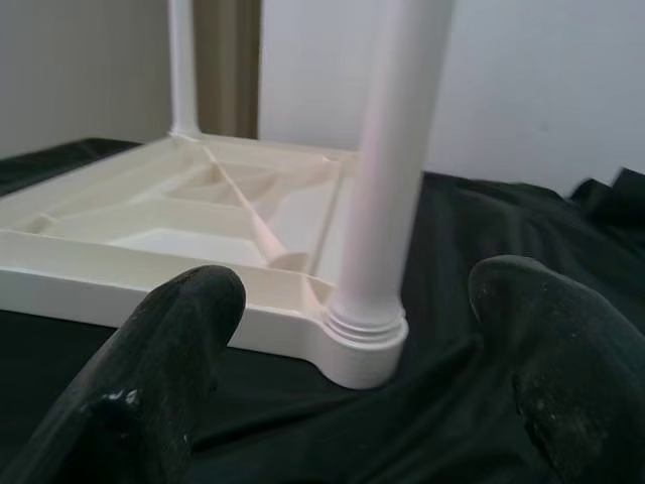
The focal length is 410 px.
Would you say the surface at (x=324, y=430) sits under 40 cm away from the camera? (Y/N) Y.
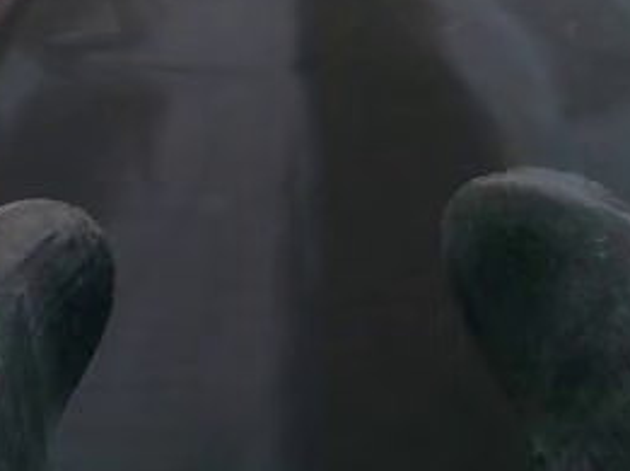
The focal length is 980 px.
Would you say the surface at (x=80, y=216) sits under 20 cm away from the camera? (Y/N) Y.
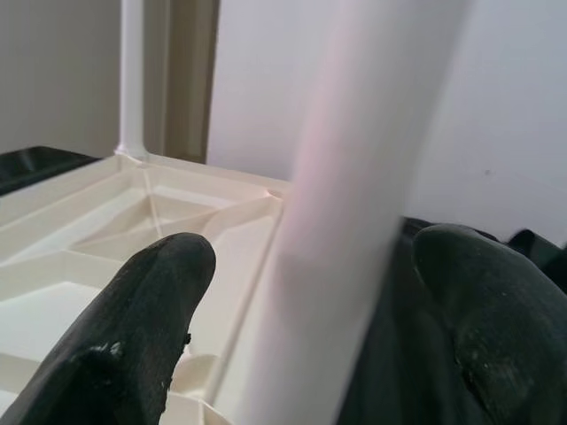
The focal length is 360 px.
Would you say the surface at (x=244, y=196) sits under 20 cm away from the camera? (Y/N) N.
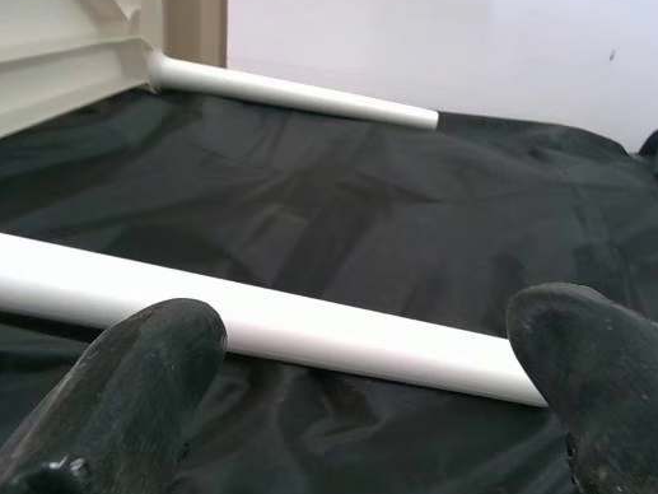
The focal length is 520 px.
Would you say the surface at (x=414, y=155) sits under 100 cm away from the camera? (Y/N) Y.
